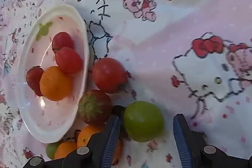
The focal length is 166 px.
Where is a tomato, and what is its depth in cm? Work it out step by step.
Pixel: (109, 75)
Edge pixels: (95, 61), (120, 87)
Apparent span = √((120 − 95)² + (87 − 61)²) = 36 px
Physical span ≈ 3.2 cm
Depth = focal length × physical span ÷ apparent span = 166 × 3.2 ÷ 36 = 14.8 cm
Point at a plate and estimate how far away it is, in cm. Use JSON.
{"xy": [27, 114], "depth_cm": 22.2}
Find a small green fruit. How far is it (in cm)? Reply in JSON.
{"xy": [51, 150], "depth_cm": 17.7}
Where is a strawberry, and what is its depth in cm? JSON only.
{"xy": [94, 111], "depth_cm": 13.1}
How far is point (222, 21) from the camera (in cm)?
11.0
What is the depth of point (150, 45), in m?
0.143
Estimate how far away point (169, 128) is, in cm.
12.6
